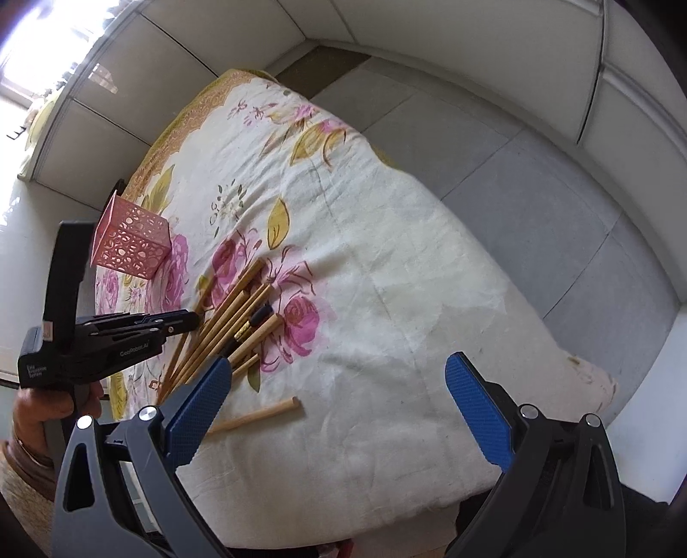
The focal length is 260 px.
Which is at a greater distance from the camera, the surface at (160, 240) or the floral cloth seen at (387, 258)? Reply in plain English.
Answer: It would be the surface at (160, 240).
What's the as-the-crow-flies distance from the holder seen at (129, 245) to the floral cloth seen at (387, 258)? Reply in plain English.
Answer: It's about 0.304 m.
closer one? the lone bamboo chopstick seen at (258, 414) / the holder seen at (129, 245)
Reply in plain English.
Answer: the lone bamboo chopstick
